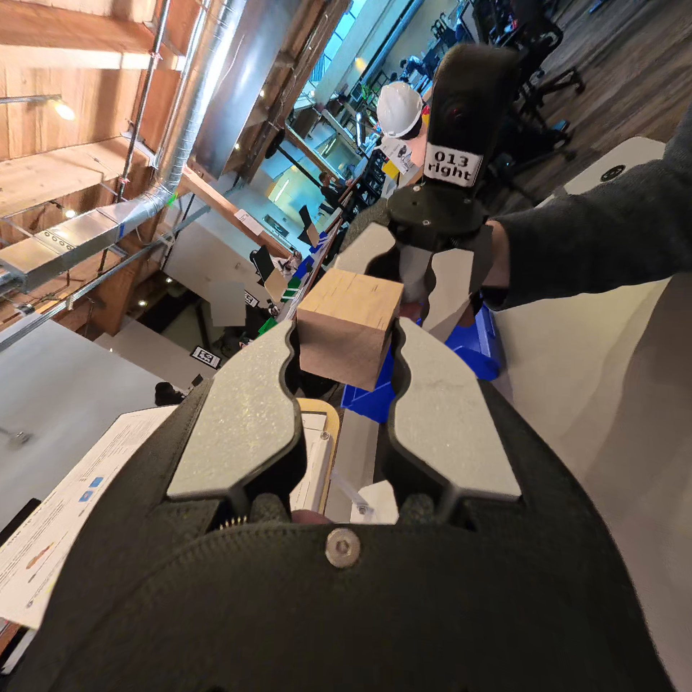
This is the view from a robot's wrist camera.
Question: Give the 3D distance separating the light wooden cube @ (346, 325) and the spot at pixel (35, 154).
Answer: 4.50 m

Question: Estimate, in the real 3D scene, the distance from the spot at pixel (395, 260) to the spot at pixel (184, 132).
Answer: 4.44 m

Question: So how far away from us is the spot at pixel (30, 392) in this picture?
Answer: 3.40 m

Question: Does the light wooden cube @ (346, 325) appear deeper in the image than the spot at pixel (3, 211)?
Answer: no

